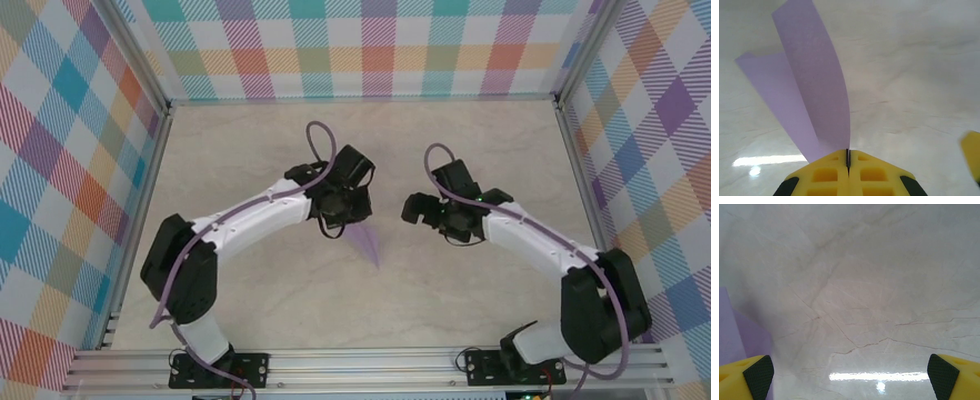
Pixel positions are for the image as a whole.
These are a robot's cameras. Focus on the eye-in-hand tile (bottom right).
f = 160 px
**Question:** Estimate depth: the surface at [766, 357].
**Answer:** 8.8 cm

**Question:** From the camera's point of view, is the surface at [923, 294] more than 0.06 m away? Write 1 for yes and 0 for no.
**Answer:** 1

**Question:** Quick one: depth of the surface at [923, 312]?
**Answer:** 15.0 cm

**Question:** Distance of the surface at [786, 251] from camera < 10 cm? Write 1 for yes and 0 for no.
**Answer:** 0

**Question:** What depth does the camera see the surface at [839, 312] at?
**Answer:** 18.2 cm

